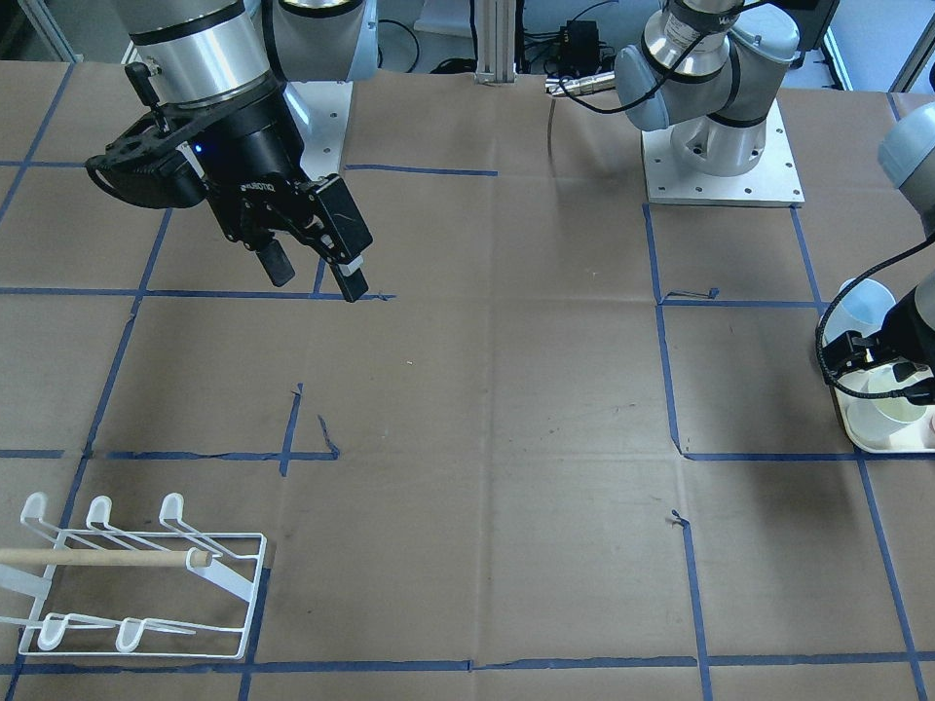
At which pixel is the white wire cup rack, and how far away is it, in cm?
(171, 591), 75.7 cm
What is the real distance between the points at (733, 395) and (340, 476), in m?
0.520
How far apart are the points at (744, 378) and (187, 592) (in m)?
0.734
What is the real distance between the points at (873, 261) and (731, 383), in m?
0.327
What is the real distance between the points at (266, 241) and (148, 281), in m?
0.492
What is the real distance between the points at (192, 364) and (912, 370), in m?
0.907
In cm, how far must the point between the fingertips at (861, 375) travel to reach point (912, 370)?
5.5
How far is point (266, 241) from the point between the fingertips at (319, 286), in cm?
6.0
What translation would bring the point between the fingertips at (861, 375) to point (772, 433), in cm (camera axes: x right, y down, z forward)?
-8.7, 7.9, 6.2
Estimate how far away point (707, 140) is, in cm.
106.8
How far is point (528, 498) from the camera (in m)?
0.829
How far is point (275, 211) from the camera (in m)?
0.510
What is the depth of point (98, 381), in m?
0.879
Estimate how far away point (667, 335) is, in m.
0.955
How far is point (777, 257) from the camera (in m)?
1.038
